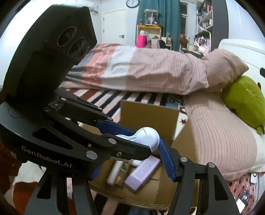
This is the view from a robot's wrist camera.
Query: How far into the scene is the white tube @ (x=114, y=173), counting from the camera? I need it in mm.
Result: 212
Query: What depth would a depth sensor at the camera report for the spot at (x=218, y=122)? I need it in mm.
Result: 282
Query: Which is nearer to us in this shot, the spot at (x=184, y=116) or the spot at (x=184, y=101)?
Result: spot at (x=184, y=116)
